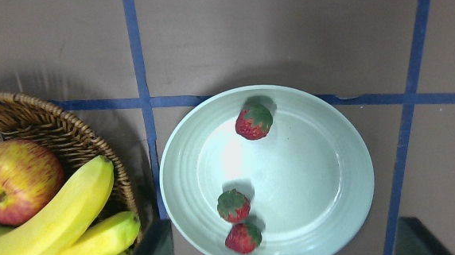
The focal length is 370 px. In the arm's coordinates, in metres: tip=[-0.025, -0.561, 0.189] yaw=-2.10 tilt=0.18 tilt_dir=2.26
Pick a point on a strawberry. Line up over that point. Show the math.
Strawberry: at (254, 120)
Where the gripper would land: (286, 106)
Error right in the picture ≈ -0.026 m
Error up in the picture ≈ -0.007 m
Picture right, in the arm's axes = (cos(yaw), sin(yaw)) = (cos(-2.10), sin(-2.10)) = (-0.505, -0.863)
Picture up, in the arm's axes = (-sin(yaw), cos(yaw)) = (0.863, -0.505)
Move = error right · picture right + error up · picture up = -0.026 · (-0.505, -0.863) + (-0.007) · (0.863, -0.505) = (0.007, 0.026) m
New position = tip + move = (-0.025, -0.561) + (0.007, 0.026) = (-0.018, -0.535) m
Distance to move = √(0.007² + 0.026²) = 0.027 m
Lined up already (within 0.02 m)? 0.027 ≥ 0.02, so no
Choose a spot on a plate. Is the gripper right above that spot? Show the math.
Plate: at (306, 175)
Where the gripper would land: (286, 106)
Error right in the picture ≈ 0.020 m
Error up in the picture ≈ -0.073 m
Picture right, in the arm's axes = (cos(yaw), sin(yaw)) = (cos(-2.10), sin(-2.10)) = (-0.505, -0.863)
Picture up, in the arm's axes = (-sin(yaw), cos(yaw)) = (0.863, -0.505)
Move = error right · picture right + error up · picture up = 0.020 · (-0.505, -0.863) + (-0.073) · (0.863, -0.505) = (-0.073, 0.020) m
New position = tip + move = (-0.025, -0.561) + (-0.073, 0.020) = (-0.098, -0.541) m
Distance to move = √((-0.073)² + 0.020²) = 0.076 m
Lined up (within 0.02 m)? 0.076 ≥ 0.02, so no
